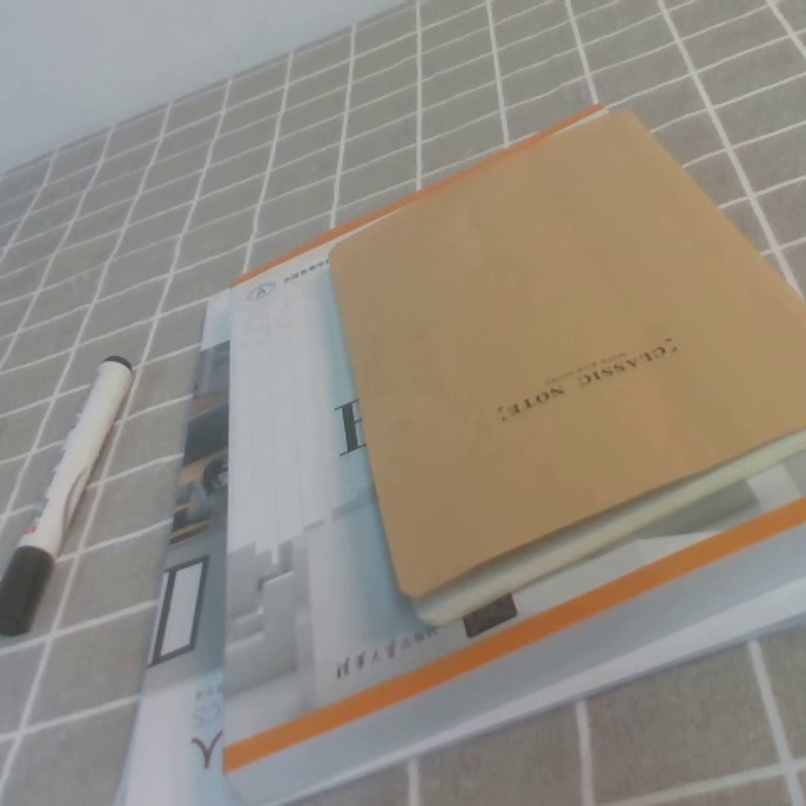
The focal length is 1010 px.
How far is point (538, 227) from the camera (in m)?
0.402
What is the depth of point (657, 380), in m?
0.307
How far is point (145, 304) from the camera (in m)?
0.549
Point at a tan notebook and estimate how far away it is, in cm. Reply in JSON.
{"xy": [580, 356], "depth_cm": 33.1}
